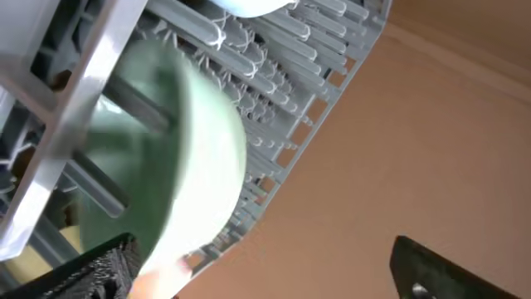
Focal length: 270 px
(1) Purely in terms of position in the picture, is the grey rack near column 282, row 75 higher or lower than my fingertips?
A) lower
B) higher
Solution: B) higher
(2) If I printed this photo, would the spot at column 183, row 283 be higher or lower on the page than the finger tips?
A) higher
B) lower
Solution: B) lower
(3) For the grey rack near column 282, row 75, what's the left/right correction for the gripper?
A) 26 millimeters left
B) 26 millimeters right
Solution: B) 26 millimeters right
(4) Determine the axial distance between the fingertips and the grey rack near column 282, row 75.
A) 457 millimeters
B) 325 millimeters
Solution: B) 325 millimeters
